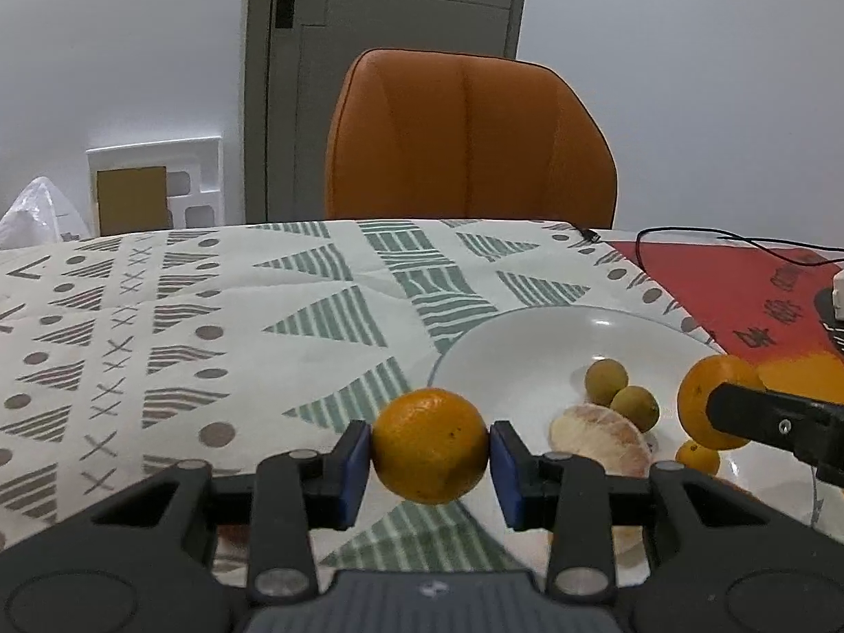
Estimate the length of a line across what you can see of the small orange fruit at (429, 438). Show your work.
Physical span ≈ 3.2 cm
Edges: (429, 387), (429, 503)
Span in pixels = 503 - 387 = 116 px
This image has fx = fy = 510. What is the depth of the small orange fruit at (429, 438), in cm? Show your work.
Distance = focal length × physical span / span in pixels = 510 × 3.2 / 116 = 14.1 cm
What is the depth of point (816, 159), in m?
0.682
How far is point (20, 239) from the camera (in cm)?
114.9
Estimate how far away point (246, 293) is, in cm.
35.3
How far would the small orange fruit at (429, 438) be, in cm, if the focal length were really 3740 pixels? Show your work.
Distance = focal length × physical span / span in pixels = 3740 × 3.2 / 116 = 103.2 cm
